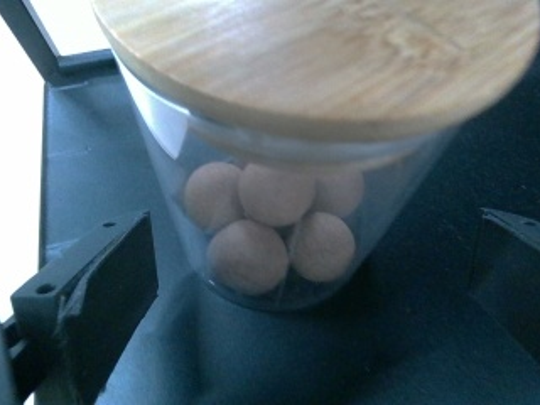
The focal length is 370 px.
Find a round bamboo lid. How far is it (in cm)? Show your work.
Position in the image: (346, 71)
Opposite edges: (132, 70), (523, 70)
Size in the image = 523 - 132 = 391 px
True size ≈ 5.1 cm
Distance from the camera = focal length · true size / size in the image = 370 · 5.1 / 391 = 4.8 cm
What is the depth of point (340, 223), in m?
0.07
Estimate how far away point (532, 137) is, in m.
0.16
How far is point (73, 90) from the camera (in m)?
0.16
